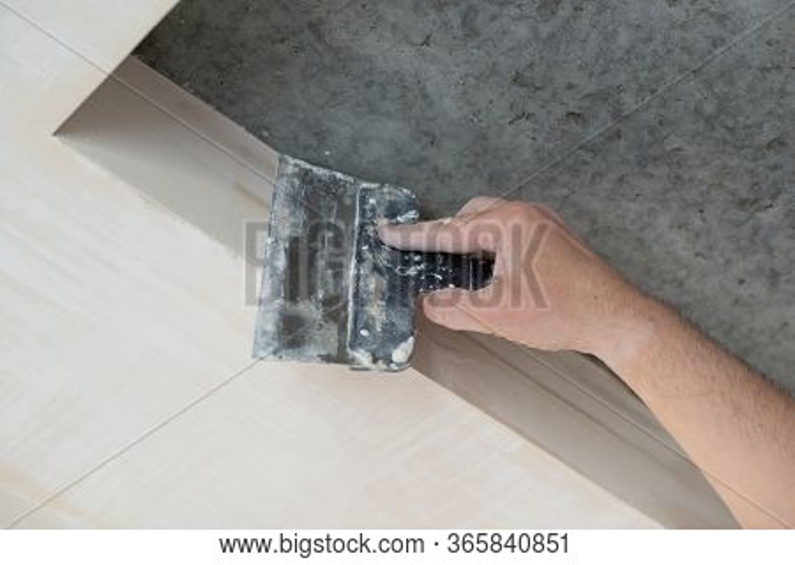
Q1. Find out if the worn metal scraper near (345, 272) is farther than 45cm from the camera
A1. Yep

Q2. The point at (186, 262) is how far from the camera? No need to be exact. Tell me briefly.
A2. Roughly 84cm.

Q3. Let me know the depth of the point at (258, 260). No need to be exact. Answer in a sentence.
A3. The depth is 87cm.

Q4. From where this photo was taken, how far away is the point at (57, 467)? No need to be exact. Tell me briefly.
A4. Approximately 87cm.

Q5. Tell me the distance from the viewpoint to the point at (126, 286). No need to be exact. Tell me briefly.
A5. Estimated at 84cm.

